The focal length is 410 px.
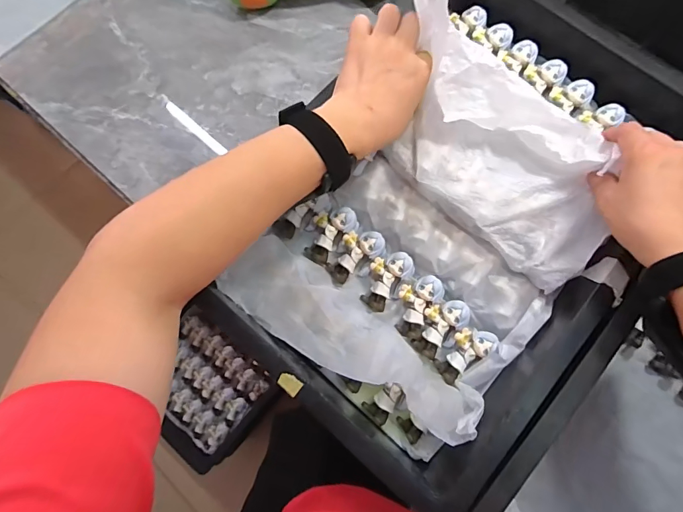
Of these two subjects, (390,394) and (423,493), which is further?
(390,394)

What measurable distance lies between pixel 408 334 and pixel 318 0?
16.83 inches

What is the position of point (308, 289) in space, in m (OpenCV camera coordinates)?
(-0.031, 0.031, 0.389)

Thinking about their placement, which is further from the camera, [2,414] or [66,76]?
[66,76]

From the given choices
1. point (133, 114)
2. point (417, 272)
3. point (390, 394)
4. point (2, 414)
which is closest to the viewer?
point (2, 414)

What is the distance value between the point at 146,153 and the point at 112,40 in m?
0.165

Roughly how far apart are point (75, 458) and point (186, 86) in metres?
0.425

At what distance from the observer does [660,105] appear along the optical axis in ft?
1.292

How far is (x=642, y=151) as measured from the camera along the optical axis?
30.5cm

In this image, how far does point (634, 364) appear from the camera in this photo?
0.381m

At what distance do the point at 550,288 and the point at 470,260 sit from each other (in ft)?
0.241

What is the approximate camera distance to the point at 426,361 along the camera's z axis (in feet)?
1.275

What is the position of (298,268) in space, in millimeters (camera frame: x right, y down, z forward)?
(-40, 12, 395)

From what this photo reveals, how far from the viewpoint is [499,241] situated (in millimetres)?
377

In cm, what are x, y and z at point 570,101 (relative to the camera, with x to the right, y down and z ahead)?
(23.6, -15.8, 41.5)

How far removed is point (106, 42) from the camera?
1.703 feet

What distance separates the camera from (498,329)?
1.252 feet

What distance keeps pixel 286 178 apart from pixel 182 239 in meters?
0.080

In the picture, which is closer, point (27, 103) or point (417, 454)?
point (417, 454)

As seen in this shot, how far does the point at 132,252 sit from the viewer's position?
0.247m

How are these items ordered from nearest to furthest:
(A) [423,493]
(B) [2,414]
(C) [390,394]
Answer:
1. (B) [2,414]
2. (A) [423,493]
3. (C) [390,394]

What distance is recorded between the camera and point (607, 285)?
32.7 cm

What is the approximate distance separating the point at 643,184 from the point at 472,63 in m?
0.178
